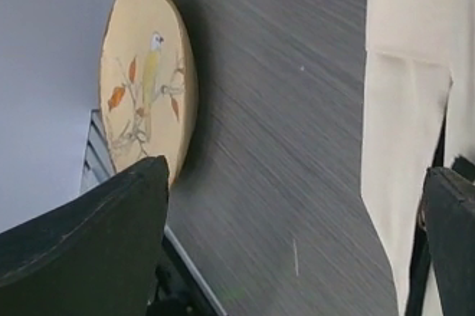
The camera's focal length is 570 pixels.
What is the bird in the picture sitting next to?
The bird is on a branch, next to orange-brown leaves.
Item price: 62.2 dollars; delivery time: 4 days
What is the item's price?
62.2 dollars
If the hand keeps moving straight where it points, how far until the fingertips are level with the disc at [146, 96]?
26.0 cm along the approach axis.
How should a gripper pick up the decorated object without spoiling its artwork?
Hold it gently by its edges.
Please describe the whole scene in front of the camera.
A grey, streaked surface fills the middle of the view, with a round or oval cream object decorated with a bird near the upper left. Pale cream fabric or similar material runs down the right side. Two dark gripper fingers reach in from the lower left and right edges.
